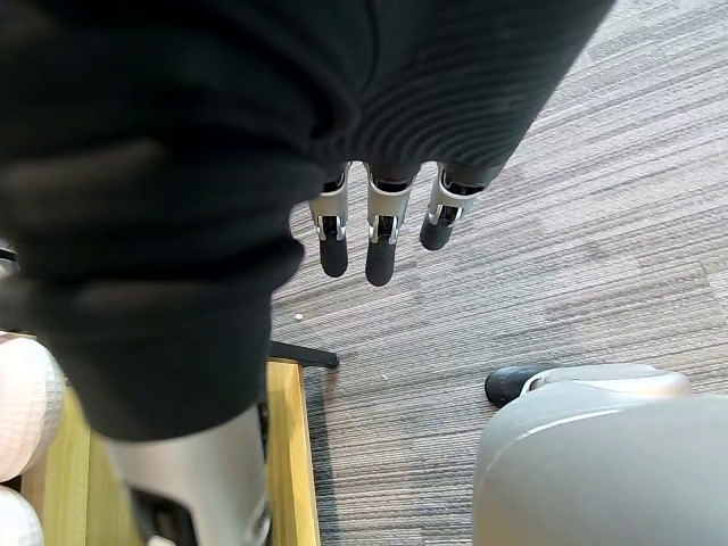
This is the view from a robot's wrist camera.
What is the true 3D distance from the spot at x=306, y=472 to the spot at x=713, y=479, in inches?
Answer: About 20.0 inches, straight-line.
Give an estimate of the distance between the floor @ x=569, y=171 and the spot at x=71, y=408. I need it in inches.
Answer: Approximately 26.2 inches.
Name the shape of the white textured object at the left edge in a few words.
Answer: Rounded, like a ball
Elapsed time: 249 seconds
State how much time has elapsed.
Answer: 249 seconds
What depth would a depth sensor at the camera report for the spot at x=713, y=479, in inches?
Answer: It's about 3.6 inches away.
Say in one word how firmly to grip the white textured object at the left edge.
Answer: Gently
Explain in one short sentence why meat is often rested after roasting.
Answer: Resting lets the juices settle back through the meat so it stays moist when sliced.
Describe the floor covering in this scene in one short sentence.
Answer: The floor is covered in grey, streaky-patterned carpet.
